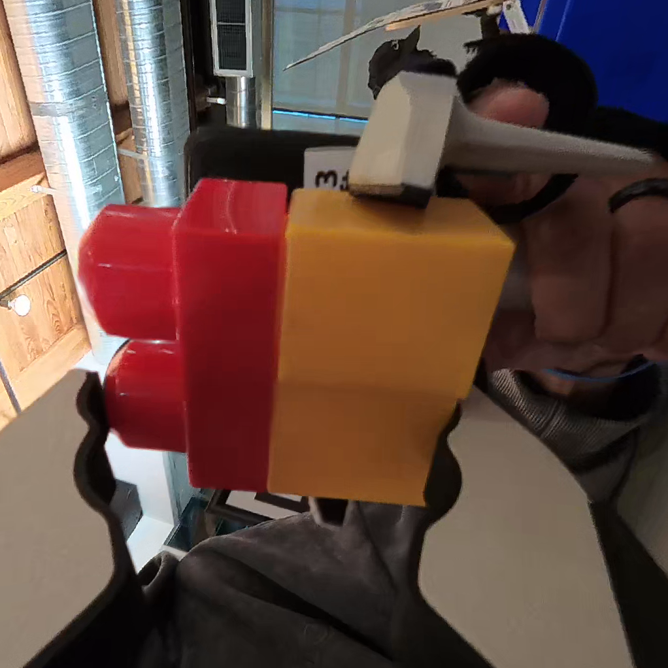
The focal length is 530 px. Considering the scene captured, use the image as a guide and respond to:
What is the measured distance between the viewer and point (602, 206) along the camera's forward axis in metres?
0.17

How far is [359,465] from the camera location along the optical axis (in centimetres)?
11.4

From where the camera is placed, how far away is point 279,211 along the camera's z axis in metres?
0.10

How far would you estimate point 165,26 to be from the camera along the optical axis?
3.28 m

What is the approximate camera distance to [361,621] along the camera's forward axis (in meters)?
0.40

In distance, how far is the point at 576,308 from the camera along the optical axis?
17.0 centimetres

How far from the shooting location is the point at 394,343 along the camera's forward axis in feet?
0.33

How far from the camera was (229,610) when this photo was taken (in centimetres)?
39.4

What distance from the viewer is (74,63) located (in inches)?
104.86
